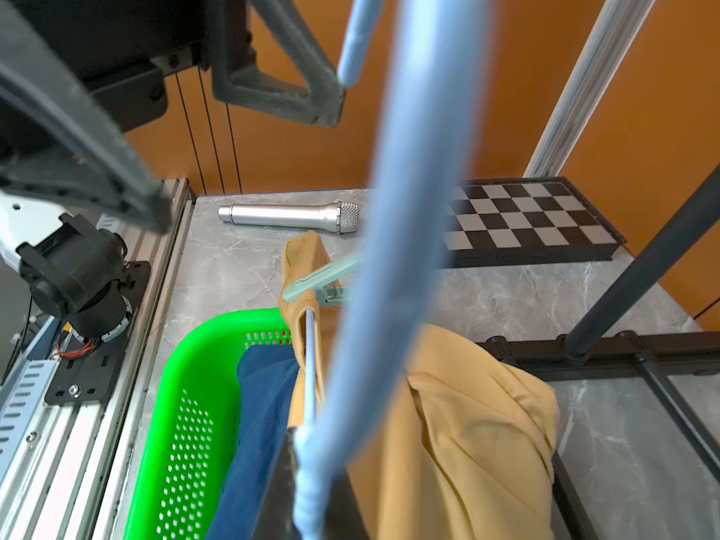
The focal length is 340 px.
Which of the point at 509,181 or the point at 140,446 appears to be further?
the point at 509,181

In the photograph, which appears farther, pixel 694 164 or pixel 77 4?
pixel 694 164

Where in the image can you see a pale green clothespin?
(315, 284)

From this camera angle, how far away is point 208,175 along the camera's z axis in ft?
2.065

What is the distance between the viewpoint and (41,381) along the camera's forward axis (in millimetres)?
355

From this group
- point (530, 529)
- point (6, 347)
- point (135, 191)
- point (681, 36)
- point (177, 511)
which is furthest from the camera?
point (681, 36)

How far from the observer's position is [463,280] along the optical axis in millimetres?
529

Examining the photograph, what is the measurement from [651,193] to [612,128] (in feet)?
0.400

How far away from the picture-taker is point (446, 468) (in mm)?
247

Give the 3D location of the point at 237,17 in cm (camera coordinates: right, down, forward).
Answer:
(-4.8, -9.3, 12.4)

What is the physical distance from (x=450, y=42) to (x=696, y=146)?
0.655m

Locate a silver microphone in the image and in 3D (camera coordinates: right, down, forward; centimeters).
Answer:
(291,215), at (-11.5, -8.4, 54.4)

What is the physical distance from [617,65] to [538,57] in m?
0.121

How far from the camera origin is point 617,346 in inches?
17.30

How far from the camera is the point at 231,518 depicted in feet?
0.734

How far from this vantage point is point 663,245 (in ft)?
1.048

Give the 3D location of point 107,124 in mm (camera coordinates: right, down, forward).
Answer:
(-57, -31, 68)

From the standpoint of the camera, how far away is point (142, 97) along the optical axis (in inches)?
4.95

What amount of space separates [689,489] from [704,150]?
0.383m
